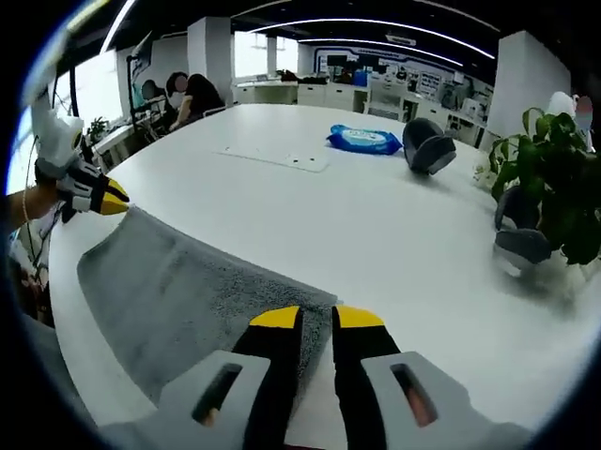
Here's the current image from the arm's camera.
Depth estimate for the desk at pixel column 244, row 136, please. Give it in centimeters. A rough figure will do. I'd estimate 51 centimeters.
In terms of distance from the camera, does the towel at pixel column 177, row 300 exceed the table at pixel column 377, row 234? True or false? False.
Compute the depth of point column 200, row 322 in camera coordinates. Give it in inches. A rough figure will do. 6 inches, roughly.
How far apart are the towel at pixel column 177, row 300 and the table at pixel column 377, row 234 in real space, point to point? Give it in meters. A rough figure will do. I'd say 0.24 meters.
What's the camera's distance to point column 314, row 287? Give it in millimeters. 179 millimeters, roughly.
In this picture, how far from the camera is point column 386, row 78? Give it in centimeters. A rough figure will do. Estimated at 239 centimeters.
